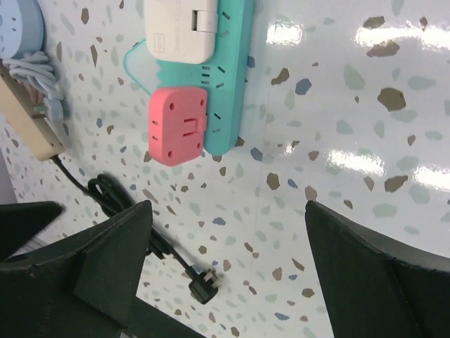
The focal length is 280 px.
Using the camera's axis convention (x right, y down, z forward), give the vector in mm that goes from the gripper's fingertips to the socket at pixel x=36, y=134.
(-280, -75, 248)
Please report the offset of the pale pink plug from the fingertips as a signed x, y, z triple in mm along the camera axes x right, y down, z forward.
(-41, -66, 71)
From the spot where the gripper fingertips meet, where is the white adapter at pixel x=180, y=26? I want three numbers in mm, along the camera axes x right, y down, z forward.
(-38, -134, 68)
